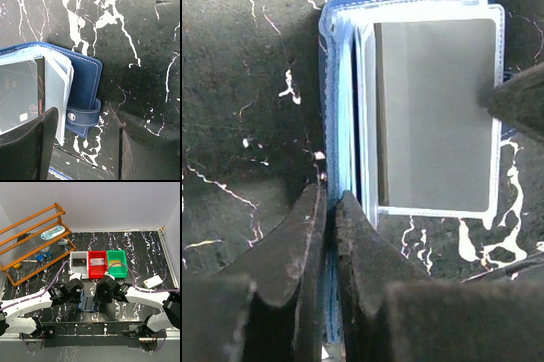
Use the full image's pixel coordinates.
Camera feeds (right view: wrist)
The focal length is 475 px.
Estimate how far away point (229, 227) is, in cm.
22.1
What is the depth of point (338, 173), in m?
0.136
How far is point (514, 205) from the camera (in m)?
0.255
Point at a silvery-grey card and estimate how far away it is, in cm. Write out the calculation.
Pixel: (434, 115)
Edges: (436, 21), (436, 208)
Size in the image = 208 − 21 = 187 px
Actual size ≈ 8.3 cm
Distance = focal length × actual size ÷ size in the image = 475 × 8.3 ÷ 187 = 21.1 cm
